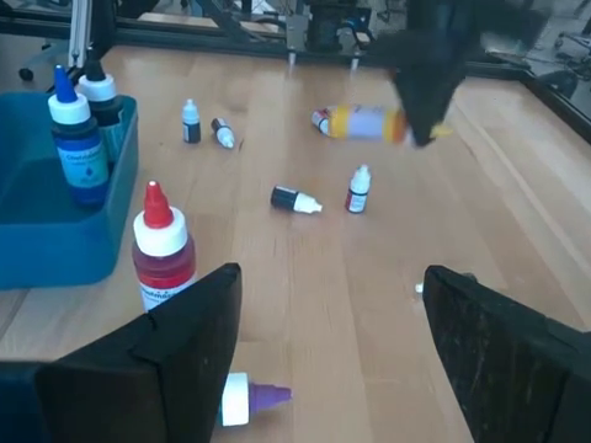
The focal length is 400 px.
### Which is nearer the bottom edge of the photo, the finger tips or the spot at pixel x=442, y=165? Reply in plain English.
The finger tips are closer to the bottom edge than the spot at pixel x=442, y=165.

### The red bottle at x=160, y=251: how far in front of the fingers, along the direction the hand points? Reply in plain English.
The approach-axis offset between the TCP and the red bottle at x=160, y=251 is 9.5 cm.

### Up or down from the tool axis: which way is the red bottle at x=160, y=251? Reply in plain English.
For pointing at the red bottle at x=160, y=251, the required vertical shift in the gripper's own frame is down.

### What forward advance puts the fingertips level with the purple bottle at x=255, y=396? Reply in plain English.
Counting only the direction the gripper points, the purple bottle at x=255, y=396 is ahead of the jaw tips by 7.3 cm.

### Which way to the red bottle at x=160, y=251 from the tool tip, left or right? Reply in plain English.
In the photo, the red bottle at x=160, y=251 is found to the left of the gripper.

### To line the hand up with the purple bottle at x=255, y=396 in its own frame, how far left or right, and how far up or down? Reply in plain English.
To line the gripper up with the purple bottle at x=255, y=396 in its own frame, it should move 3.3 cm left and 11.1 cm down.

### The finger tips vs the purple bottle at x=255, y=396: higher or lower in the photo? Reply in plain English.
The finger tips are higher in the photo.

